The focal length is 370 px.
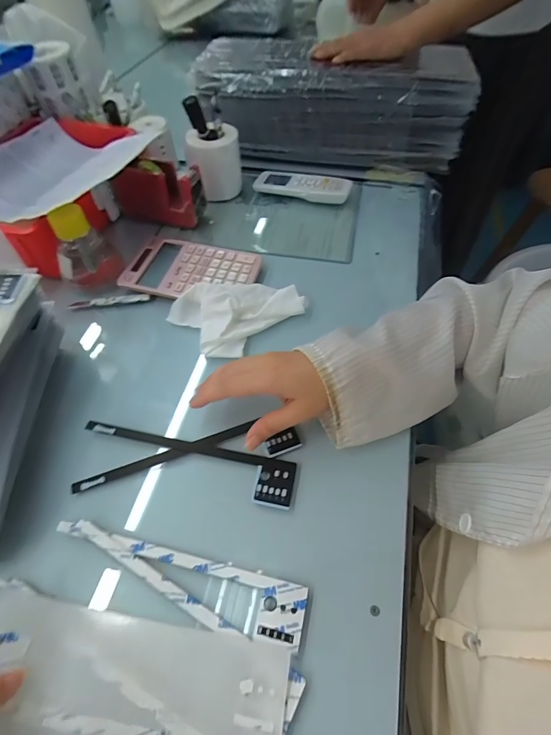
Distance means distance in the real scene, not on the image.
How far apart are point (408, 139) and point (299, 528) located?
621 millimetres

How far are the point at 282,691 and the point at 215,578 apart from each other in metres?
0.089

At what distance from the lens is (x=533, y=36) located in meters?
0.656

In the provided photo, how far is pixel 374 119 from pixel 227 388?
54.4 cm

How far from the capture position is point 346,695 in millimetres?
268

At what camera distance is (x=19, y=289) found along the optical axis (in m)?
0.355

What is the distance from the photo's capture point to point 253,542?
323 millimetres

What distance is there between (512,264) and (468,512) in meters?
0.720

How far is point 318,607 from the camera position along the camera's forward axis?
0.296m

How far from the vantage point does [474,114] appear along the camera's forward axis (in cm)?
58.3

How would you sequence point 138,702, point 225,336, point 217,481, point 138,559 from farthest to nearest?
point 225,336 > point 217,481 > point 138,559 > point 138,702

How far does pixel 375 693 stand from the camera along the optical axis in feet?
0.884

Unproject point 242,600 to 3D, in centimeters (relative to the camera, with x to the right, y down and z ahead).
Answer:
(-2.7, 18.8, 29.7)

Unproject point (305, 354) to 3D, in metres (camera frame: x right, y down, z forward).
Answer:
(0.027, -0.011, 0.335)

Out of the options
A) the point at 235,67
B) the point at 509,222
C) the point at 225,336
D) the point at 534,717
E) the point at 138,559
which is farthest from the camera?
the point at 509,222

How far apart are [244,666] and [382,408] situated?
228mm

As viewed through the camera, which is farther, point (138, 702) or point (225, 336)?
point (225, 336)

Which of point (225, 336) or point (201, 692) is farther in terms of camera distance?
point (225, 336)

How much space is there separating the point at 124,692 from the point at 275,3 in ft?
5.631

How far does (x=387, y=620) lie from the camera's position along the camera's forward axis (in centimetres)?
29.6

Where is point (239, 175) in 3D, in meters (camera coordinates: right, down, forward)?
(-0.063, -0.335, 0.642)

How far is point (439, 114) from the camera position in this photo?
1.892ft

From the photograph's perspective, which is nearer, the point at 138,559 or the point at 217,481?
the point at 138,559
